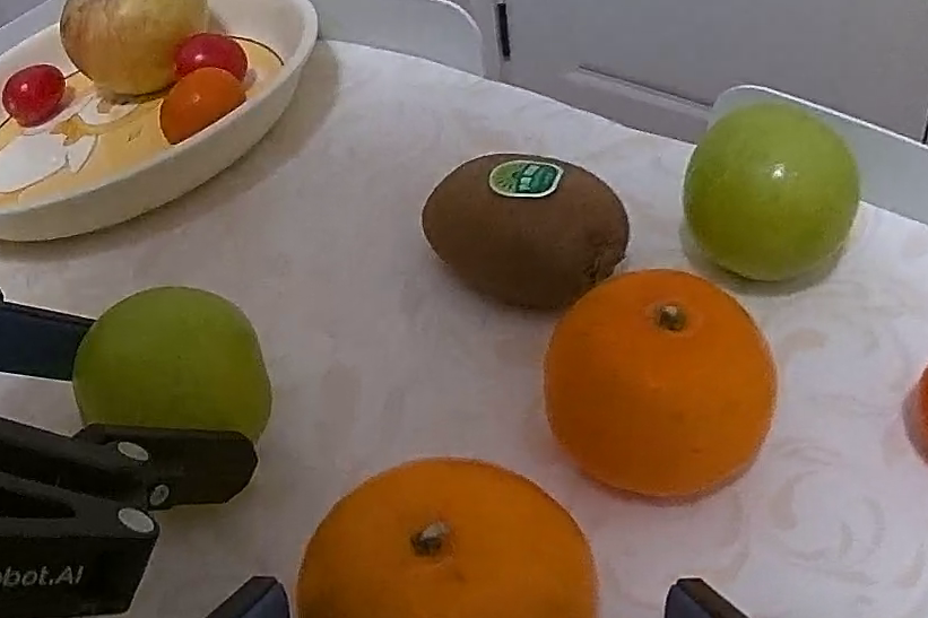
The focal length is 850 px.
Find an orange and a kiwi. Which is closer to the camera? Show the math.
Orange: at (444, 584), depth ≈ 15.0 cm
Kiwi: at (526, 227), depth ≈ 23.7 cm
Compare the depths: 15.0 < 23.7
Closer: orange
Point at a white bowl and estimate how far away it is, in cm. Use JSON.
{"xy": [268, 12], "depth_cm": 38.1}
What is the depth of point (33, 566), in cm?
12.0
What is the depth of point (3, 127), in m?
0.37
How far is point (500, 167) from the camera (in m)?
0.25
